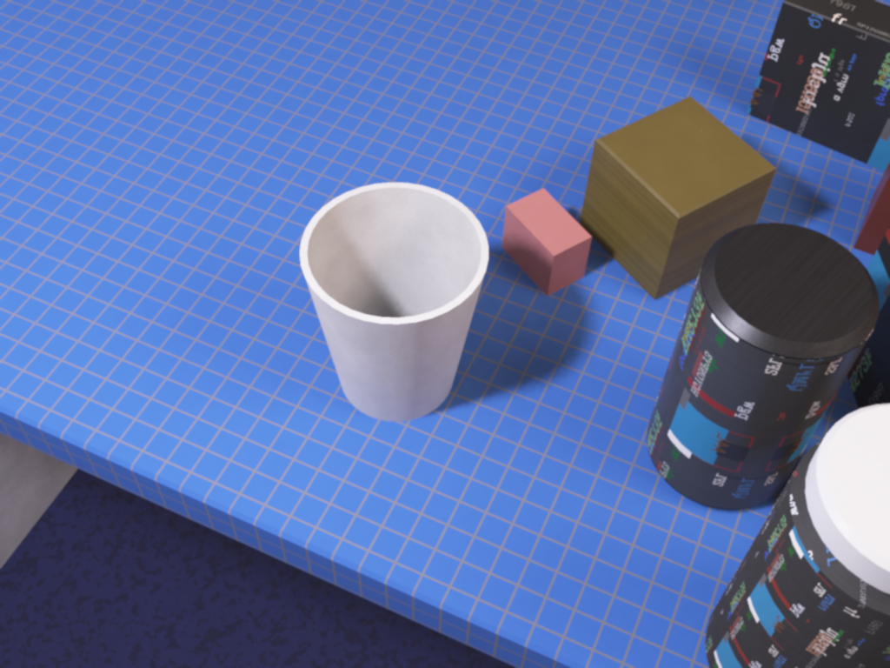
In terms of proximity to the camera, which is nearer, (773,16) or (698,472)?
(698,472)

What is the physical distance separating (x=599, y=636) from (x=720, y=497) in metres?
0.081

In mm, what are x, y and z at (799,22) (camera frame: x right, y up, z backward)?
(192, 169, -568)

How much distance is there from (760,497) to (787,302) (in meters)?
0.113

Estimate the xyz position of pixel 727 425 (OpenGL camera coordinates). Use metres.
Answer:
(0.112, -0.036, -0.415)

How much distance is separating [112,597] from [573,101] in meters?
0.935

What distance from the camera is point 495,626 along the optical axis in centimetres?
43.2

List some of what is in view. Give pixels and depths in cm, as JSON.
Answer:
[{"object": "block", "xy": [546, 241], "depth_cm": 52.0}]

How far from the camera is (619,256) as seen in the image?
0.548 meters

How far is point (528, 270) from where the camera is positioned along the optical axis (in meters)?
0.545

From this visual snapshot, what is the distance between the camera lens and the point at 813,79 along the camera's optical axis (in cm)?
58.7

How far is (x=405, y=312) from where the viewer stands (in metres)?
0.511

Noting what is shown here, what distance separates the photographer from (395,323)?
0.412 metres

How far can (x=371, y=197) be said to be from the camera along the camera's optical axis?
45.9 centimetres

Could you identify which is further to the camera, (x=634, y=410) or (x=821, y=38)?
(x=821, y=38)

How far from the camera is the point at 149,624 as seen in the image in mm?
1264

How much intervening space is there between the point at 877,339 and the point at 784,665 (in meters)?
0.182

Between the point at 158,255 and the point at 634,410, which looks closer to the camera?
the point at 634,410
